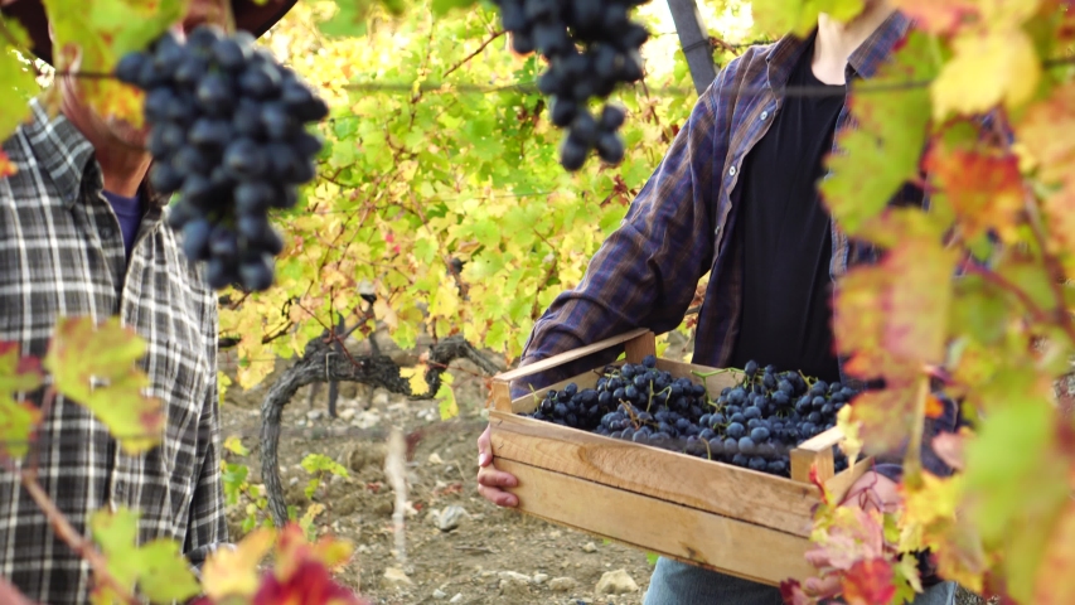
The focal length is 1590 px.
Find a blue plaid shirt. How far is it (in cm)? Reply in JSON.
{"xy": [702, 224], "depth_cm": 205.7}
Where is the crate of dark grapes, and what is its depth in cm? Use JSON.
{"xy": [678, 458], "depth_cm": 171.8}
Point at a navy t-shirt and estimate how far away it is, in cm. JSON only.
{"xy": [789, 237], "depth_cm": 195.9}
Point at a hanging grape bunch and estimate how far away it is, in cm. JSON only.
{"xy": [224, 146], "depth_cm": 113.1}
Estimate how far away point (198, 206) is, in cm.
115.0
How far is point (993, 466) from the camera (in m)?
1.002
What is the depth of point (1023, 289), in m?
1.074
